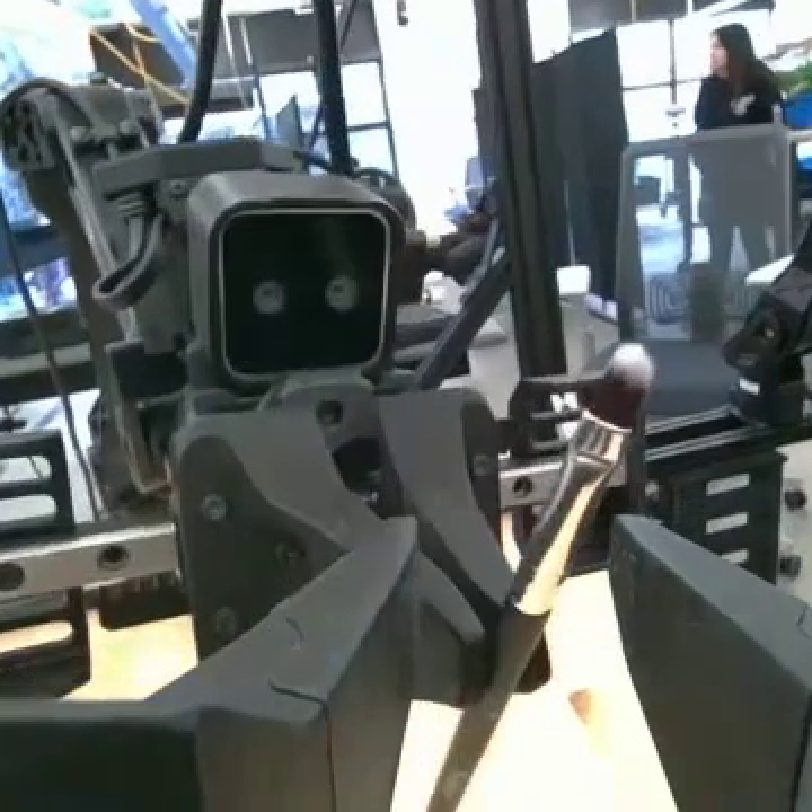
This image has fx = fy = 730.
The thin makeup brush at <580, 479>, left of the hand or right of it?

right

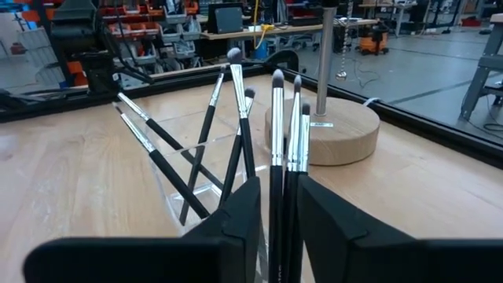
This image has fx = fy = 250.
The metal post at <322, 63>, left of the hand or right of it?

right

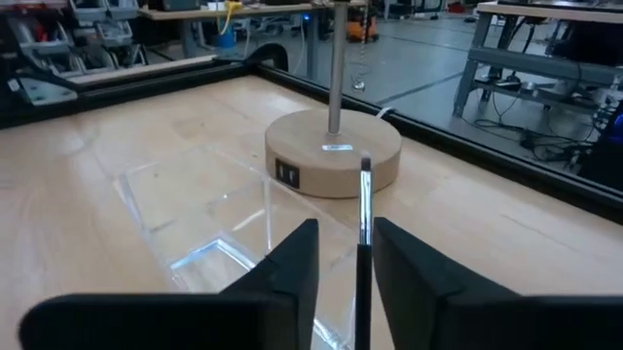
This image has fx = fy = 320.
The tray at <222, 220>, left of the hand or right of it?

left

